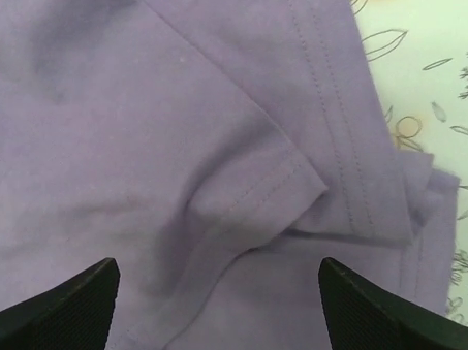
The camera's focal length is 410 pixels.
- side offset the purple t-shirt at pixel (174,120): left: 19 millimetres
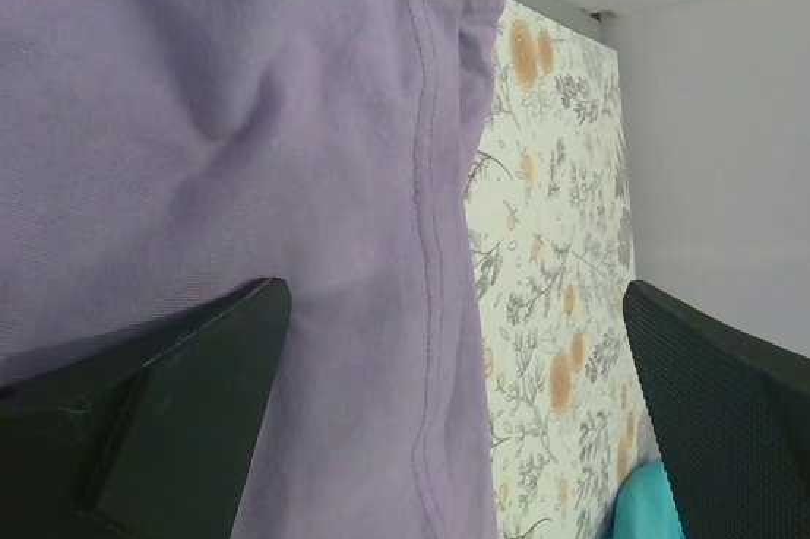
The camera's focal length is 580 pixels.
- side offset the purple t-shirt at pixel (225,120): left: 53 millimetres
